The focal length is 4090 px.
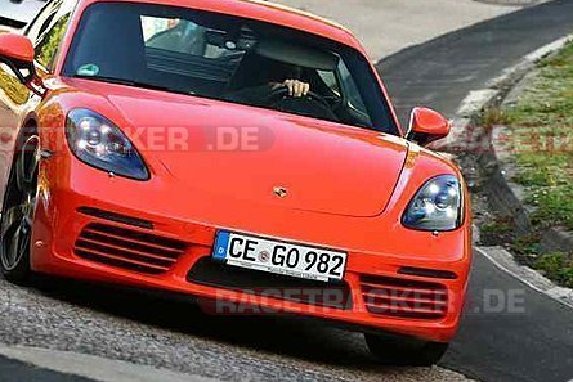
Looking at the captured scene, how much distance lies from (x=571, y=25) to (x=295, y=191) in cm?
2069

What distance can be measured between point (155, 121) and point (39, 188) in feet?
2.34

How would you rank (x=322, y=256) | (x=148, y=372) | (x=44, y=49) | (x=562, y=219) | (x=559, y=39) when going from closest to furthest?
(x=148, y=372)
(x=322, y=256)
(x=44, y=49)
(x=562, y=219)
(x=559, y=39)

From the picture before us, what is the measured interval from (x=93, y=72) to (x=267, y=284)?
2.43 meters

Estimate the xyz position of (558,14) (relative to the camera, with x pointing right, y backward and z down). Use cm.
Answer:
(249, -3742, -161)

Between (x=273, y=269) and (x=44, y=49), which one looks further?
(x=44, y=49)

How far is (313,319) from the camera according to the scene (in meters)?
15.7

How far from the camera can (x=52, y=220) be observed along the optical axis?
15.6 metres

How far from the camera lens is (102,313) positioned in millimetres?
15964

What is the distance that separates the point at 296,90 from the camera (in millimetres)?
18172

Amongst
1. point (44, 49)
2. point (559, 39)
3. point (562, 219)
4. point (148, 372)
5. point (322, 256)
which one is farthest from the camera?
point (559, 39)

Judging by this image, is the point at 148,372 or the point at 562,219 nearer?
the point at 148,372

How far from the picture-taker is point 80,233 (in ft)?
50.9

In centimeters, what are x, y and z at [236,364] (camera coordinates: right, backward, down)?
(-18, -1449, 61)

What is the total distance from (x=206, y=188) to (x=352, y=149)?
1.43 metres

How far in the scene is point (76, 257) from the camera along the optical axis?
15543mm

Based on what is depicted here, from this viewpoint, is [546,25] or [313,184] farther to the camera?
[546,25]

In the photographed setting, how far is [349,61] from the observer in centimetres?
1892

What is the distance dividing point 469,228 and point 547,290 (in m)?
4.17

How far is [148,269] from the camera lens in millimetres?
15475

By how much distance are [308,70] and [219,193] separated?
2.84 metres

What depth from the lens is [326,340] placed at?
57.5 ft

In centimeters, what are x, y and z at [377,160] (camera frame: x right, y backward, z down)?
(38, -1696, -13)
